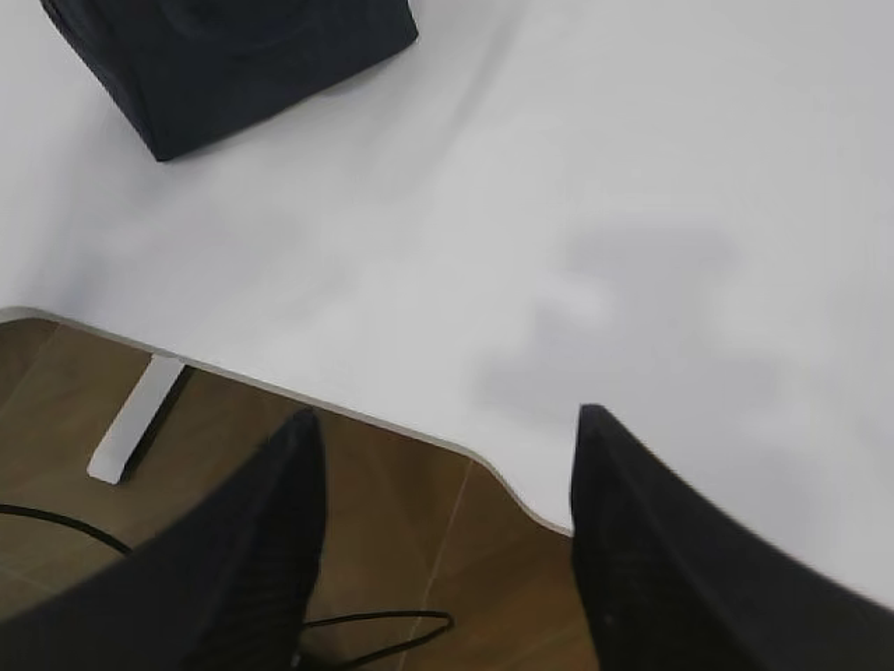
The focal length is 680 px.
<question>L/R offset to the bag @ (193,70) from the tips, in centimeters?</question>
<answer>17 cm left</answer>
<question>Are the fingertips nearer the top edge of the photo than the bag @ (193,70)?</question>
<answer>no</answer>
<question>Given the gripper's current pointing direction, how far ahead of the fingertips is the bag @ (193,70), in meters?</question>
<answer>0.42 m</answer>
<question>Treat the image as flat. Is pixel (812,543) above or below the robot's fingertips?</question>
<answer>below</answer>
